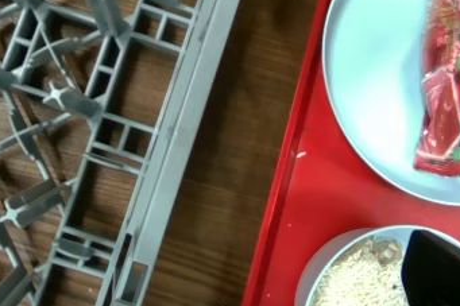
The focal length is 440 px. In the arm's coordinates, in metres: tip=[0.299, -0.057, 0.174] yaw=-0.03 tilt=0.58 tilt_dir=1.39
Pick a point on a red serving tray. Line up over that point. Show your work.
Red serving tray: at (333, 198)
Where the gripper would land: (171, 205)
Error right in the image ≈ 0.111 m
Error up in the image ≈ -0.009 m
Image right, in the arm's axes = (cos(yaw), sin(yaw)) = (cos(-0.03), sin(-0.03)) = (1.000, -0.030)
Image up, in the arm's axes = (-sin(yaw), cos(yaw)) = (0.030, 1.000)
Move = error right * image right + error up * image up = 0.111 * (1.000, -0.030) + (-0.009) * (0.030, 1.000) = (0.111, -0.012) m
Target = tip + move = (0.299, -0.057) + (0.111, -0.012) = (0.410, -0.069) m
Length of the move = sqrt(0.111^2 + (-0.012)^2) = 0.112 m
Lined up to begin with (within 0.02 m)? 0.112 >= 0.02, so no
